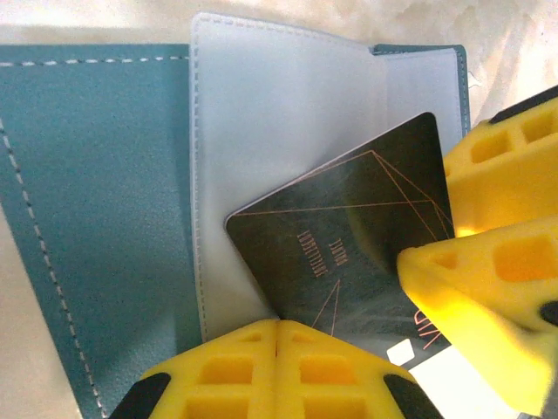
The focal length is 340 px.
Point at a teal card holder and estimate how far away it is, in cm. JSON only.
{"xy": [96, 201], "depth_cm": 7.0}
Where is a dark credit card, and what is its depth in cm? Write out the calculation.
Pixel: (348, 236)
Edges: (274, 312), (451, 221)
Span in the image = √((451 − 274)² + (312 − 221)²) = 199 px
Actual span ≈ 5.4 cm
Distance from the camera = focal length × actual span ÷ span in the image = 340 × 5.4 ÷ 199 = 9.2 cm
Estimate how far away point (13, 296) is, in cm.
6.3
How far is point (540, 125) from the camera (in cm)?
9.3
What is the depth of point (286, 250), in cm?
8.4
